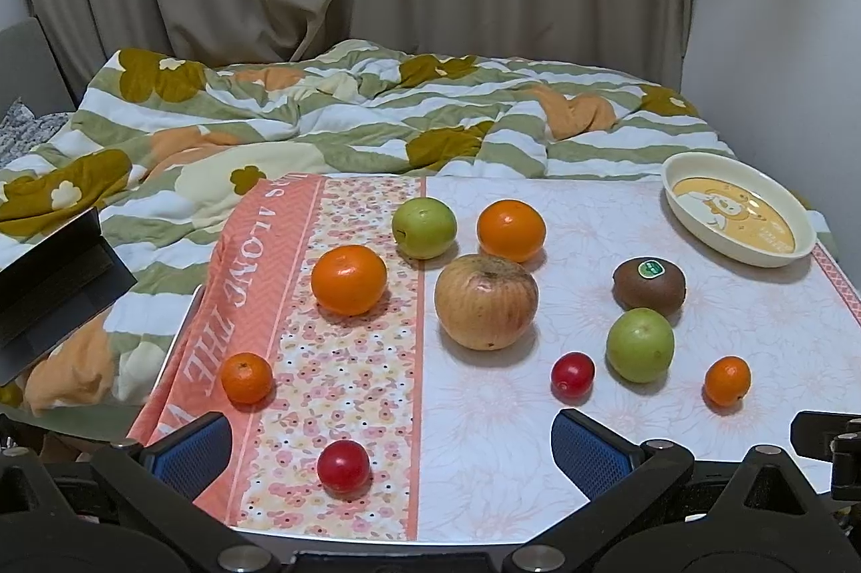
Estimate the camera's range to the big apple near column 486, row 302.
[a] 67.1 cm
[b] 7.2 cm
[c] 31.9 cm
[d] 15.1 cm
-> c
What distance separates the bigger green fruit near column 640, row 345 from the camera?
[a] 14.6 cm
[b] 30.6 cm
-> b
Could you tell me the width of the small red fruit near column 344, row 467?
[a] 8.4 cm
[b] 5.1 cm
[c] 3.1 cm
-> c
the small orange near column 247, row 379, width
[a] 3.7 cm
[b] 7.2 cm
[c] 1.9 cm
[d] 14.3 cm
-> a
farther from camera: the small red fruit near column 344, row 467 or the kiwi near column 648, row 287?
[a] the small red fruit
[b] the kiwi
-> b
